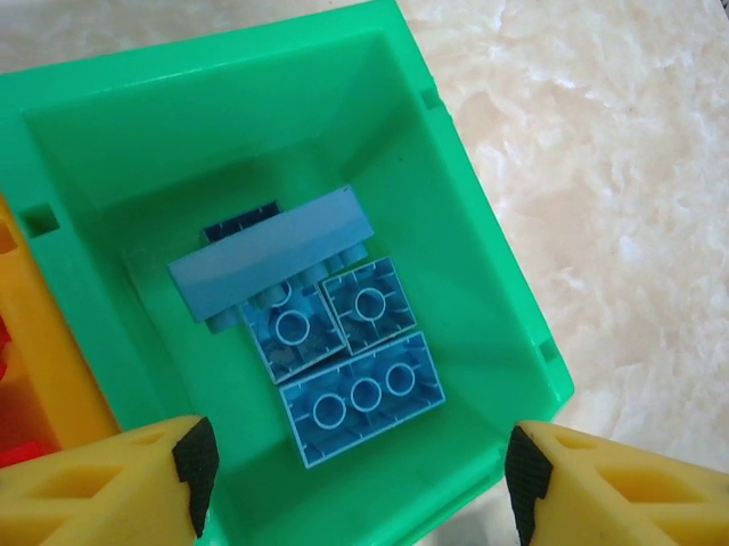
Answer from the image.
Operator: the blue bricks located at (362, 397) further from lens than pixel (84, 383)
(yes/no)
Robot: Yes.
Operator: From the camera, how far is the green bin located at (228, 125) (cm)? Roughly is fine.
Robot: 16
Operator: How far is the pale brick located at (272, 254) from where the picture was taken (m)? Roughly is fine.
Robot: 0.14
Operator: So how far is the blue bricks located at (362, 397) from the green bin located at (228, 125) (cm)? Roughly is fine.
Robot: 11
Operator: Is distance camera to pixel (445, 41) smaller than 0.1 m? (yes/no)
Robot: No.
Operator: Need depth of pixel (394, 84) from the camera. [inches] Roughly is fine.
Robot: 6
